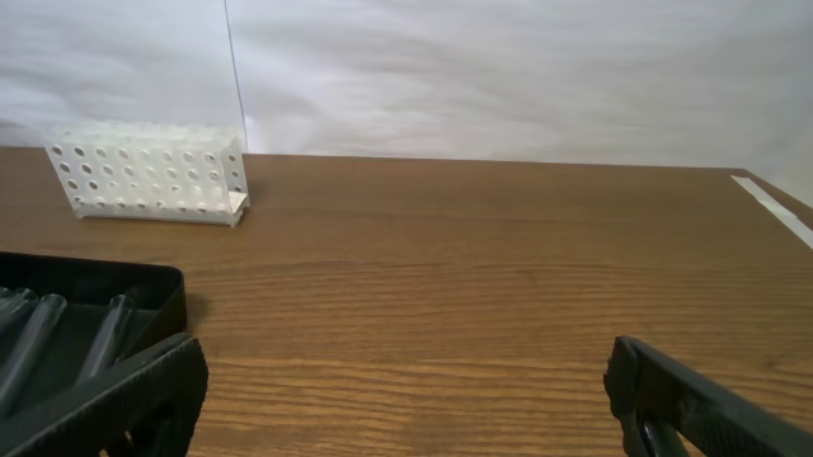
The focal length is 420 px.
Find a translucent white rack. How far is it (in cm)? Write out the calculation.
Pixel: (140, 170)
Endpoints: (54, 166), (244, 177)
Size in the image = sqrt((244 - 54)**2 + (177 - 166)**2) = 190 px
True size ~ 19.1 cm
Depth = focal length * true size / size in the image = 420 * 19.1 / 190 = 42.2 cm
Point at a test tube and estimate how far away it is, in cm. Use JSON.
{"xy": [41, 324], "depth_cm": 31.4}
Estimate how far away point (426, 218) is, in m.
0.49
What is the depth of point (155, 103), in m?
0.59
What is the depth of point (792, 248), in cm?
46.7
